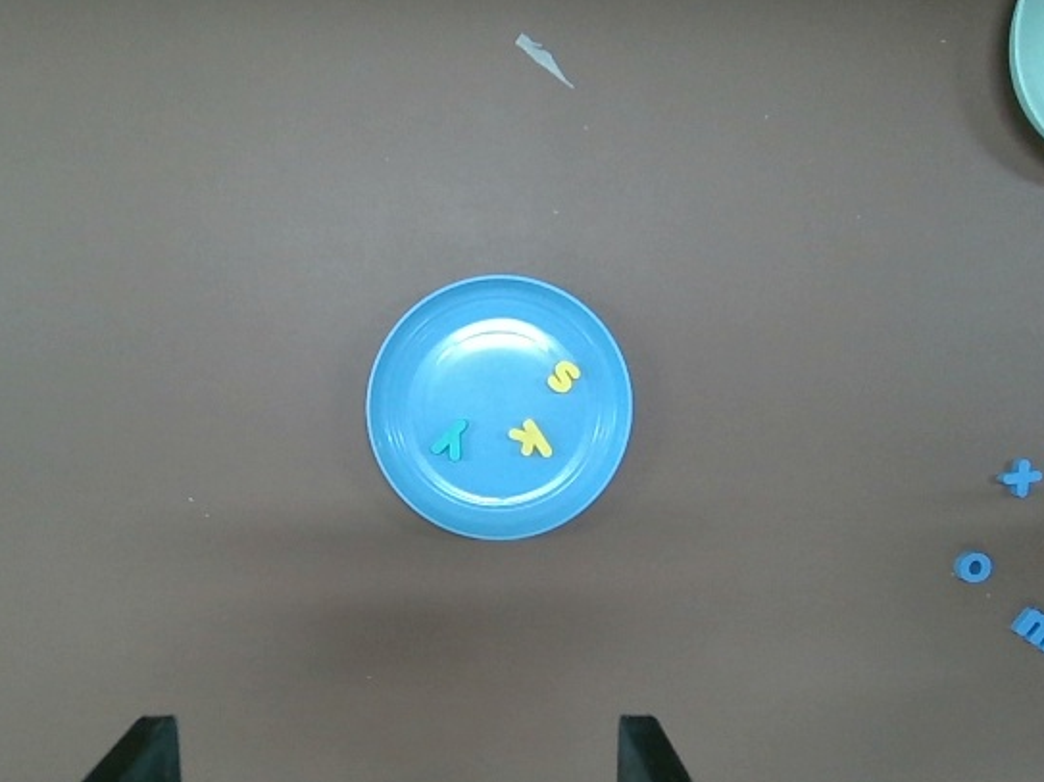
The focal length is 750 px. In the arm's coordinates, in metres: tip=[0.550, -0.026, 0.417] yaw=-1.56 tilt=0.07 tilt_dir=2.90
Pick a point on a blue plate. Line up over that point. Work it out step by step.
Blue plate: pixel (500, 402)
Spot straight below the gripper: (443, 450)
Offset right in the picture ≈ 0.044 m
Offset up in the picture ≈ 0.035 m
Picture right, in the arm's axes = (cos(yaw), sin(yaw)) = (cos(-1.56), sin(-1.56)) = (0.011, -1.000)
Picture up, in the arm's axes = (-sin(yaw), cos(yaw)) = (1.000, 0.011)
Move = offset right × picture right + offset up × picture up = 0.044 × (0.011, -1.000) + 0.035 × (1.000, 0.011) = (0.035, -0.044) m
Goal = tip + move = (0.550, -0.026) + (0.035, -0.044) = (0.585, -0.070) m
Length of the move = √(0.035² + (-0.044)²) = 0.056 m
Lined up to begin with (within 0.02 m)? 0.056 ≥ 0.02, so no
